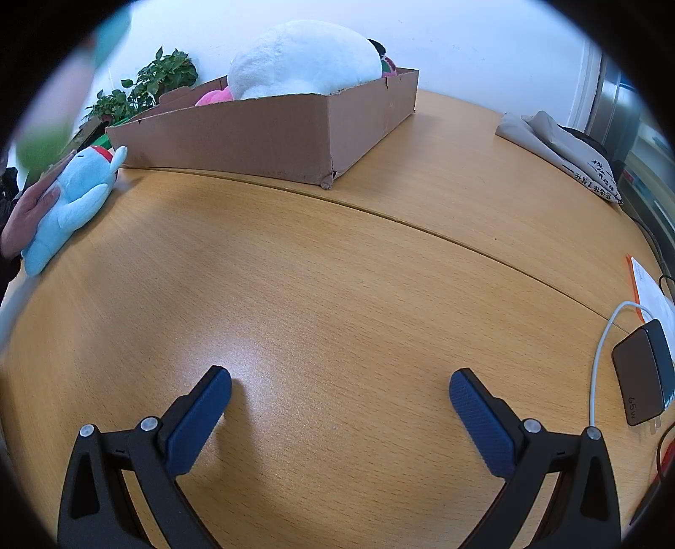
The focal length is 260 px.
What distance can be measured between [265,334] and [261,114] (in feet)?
0.555

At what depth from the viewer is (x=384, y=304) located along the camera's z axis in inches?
5.48

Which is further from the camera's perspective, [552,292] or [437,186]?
[437,186]

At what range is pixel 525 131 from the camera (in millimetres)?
338

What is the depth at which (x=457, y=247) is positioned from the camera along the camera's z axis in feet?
0.548

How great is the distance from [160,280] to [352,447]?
160 millimetres

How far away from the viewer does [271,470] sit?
8.9 centimetres

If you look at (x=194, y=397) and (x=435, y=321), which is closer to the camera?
(x=194, y=397)

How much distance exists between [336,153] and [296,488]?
218mm

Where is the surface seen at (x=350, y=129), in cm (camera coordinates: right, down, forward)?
(0.9, -13.9, 19.0)

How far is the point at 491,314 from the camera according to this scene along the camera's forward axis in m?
0.135

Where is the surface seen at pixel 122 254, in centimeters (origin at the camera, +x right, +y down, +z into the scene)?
(-19.2, -3.3, 16.8)

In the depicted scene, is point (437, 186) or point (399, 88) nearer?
point (437, 186)

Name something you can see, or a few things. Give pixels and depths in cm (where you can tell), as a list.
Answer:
- white plush [304,63]
- folded grey cloth [561,148]
- white cable [597,357]
- box [270,131]: 17.7 cm

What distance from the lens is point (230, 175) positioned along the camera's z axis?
0.229 metres

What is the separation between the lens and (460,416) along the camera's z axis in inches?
3.69

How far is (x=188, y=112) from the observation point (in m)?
0.178

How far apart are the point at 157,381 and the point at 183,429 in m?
0.067
